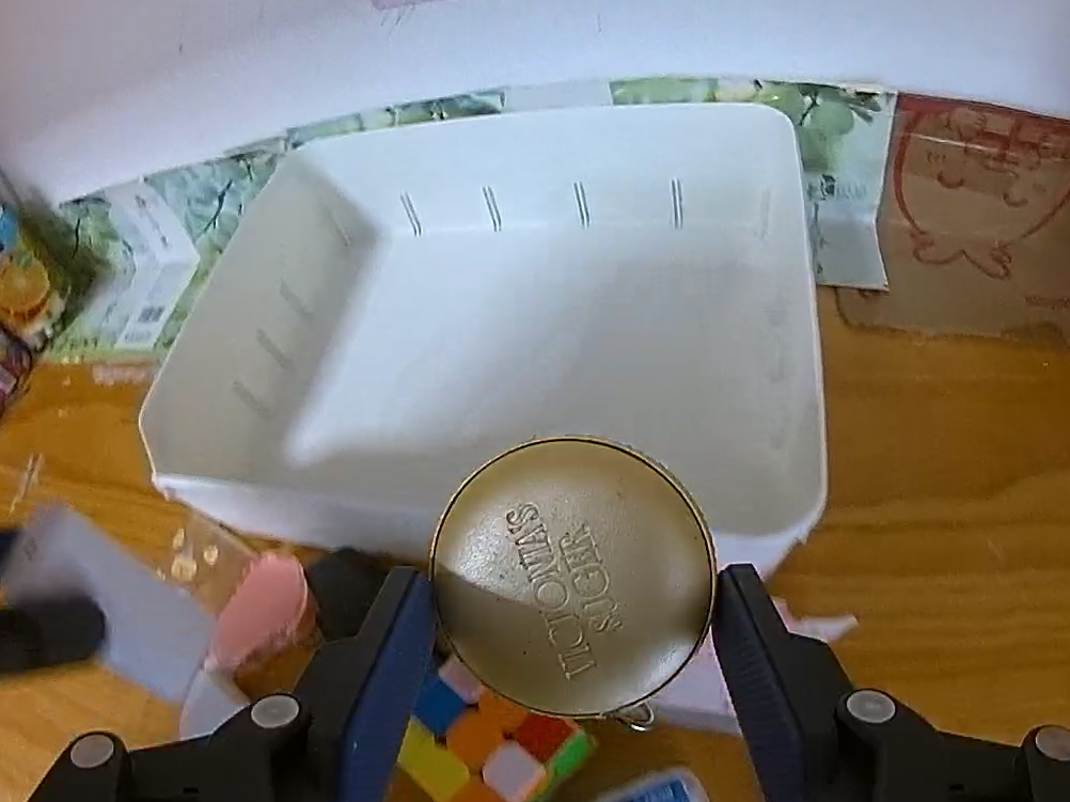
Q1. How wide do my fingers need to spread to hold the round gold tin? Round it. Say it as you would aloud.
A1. Five centimetres.

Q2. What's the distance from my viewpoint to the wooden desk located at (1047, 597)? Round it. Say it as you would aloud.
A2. Twenty-four centimetres.

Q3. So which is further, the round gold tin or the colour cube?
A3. The colour cube.

